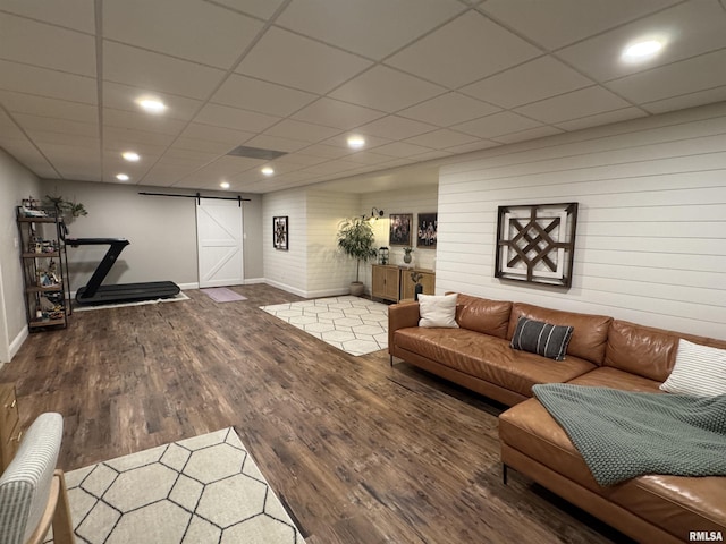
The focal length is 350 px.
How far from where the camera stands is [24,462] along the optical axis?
1.05m

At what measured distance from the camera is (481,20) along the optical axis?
5.17 feet

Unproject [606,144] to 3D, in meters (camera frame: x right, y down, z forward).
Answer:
(2.15, -1.13, 3.09)

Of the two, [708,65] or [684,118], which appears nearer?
[708,65]

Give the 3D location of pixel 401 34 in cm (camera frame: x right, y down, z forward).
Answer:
(18, -114, 168)

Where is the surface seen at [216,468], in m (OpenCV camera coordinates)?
(-0.96, 1.29, 2.29)

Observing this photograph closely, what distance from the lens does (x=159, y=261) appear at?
27.1ft

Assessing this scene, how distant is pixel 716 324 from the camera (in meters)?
2.61

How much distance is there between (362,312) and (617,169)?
451cm

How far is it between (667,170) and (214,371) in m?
4.60

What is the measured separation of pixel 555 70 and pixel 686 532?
2.36 meters

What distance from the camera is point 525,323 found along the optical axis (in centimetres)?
329

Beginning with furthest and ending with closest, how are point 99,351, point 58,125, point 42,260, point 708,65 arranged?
point 42,260
point 99,351
point 58,125
point 708,65

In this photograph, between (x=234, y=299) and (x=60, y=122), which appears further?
(x=234, y=299)

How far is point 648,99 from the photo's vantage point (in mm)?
2469

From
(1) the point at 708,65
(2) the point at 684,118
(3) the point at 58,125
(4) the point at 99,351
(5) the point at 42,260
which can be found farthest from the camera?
(5) the point at 42,260

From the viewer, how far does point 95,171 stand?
5.91 meters

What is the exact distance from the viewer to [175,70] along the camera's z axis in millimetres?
2076

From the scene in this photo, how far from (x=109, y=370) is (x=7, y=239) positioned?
84.8 inches

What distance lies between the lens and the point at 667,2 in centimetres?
142

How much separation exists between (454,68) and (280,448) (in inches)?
108

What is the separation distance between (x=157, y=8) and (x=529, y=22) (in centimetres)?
163
